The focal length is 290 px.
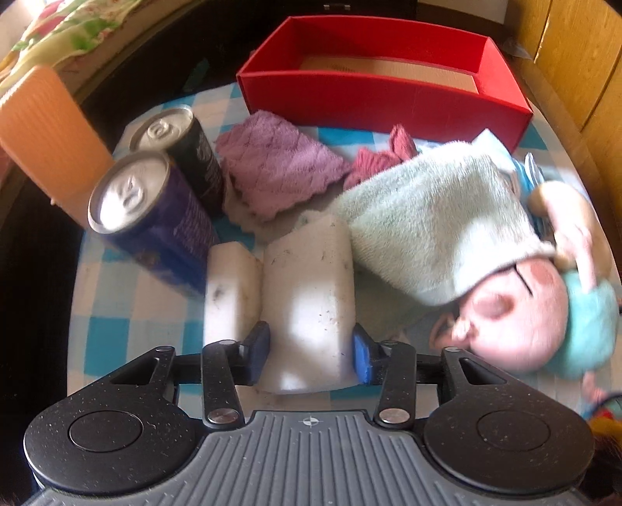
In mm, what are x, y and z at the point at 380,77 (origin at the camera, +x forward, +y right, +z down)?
(204, 59, -157)

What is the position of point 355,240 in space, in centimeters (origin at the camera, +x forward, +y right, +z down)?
(16.7, 2.6, -1.4)

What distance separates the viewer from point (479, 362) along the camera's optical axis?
8.2 centimetres

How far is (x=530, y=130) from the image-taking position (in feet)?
0.82

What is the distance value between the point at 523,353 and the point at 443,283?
0.06 metres

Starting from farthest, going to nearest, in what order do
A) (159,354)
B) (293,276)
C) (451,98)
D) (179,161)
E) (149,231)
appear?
(451,98), (179,161), (293,276), (149,231), (159,354)

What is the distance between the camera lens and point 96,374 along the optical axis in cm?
19.1

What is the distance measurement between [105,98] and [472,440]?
0.60m

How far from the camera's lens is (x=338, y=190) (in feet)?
0.77

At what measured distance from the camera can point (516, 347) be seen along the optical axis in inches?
4.75

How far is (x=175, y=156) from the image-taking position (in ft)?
0.55

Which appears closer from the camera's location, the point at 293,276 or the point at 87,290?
the point at 293,276

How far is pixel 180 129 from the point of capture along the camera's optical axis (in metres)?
0.17

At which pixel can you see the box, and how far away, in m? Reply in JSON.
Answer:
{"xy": [381, 101], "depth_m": 0.227}

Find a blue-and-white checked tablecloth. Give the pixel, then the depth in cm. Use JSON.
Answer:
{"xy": [116, 311], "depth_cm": 21.4}

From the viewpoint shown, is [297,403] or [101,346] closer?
[297,403]

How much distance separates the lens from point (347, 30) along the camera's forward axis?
0.30 metres

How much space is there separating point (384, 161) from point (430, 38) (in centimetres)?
26.6

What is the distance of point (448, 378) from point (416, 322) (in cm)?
11.5
